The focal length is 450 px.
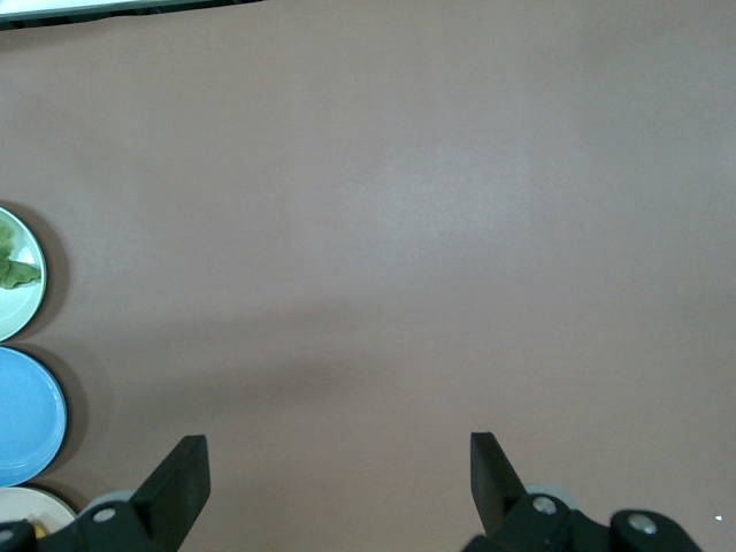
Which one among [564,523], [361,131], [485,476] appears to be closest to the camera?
[564,523]

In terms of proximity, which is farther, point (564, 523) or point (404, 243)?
point (404, 243)

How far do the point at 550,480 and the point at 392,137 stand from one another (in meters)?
0.54

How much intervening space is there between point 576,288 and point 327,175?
38.5cm

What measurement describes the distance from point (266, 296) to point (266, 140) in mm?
216

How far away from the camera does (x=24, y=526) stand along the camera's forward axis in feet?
0.33

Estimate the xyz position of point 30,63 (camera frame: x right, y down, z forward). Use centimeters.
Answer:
(-46.8, -29.5, 60.8)

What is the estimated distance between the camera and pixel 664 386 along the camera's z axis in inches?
25.06

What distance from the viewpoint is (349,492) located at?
0.65 meters

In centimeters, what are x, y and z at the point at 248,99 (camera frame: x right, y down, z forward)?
(-16.8, -24.6, 61.0)

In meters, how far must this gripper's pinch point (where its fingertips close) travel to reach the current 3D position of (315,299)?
0.47

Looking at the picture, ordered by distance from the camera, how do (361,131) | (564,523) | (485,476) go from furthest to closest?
(361,131) > (485,476) > (564,523)

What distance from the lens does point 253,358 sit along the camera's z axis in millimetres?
635

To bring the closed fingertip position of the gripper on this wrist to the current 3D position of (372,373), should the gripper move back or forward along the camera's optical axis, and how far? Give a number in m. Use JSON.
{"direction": "forward", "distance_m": 0.472}

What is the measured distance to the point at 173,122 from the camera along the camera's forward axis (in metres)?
0.61

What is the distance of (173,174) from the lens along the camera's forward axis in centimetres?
61.7

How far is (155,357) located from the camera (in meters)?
0.64

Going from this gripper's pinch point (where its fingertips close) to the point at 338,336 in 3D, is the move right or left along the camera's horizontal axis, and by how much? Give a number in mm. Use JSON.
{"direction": "left", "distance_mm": 35}

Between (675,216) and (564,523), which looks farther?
(675,216)

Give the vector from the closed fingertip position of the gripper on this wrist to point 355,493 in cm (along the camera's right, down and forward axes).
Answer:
(-1.1, 25.6, 48.4)

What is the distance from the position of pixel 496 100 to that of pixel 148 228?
51.5cm

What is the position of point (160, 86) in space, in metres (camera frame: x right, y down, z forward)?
(-0.291, -0.264, 0.609)

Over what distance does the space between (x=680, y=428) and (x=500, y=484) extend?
2.260ft

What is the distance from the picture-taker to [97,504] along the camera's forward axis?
0.345 ft

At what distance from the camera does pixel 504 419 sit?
2.100 ft

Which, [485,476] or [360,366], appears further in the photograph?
[360,366]

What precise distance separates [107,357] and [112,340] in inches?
0.97
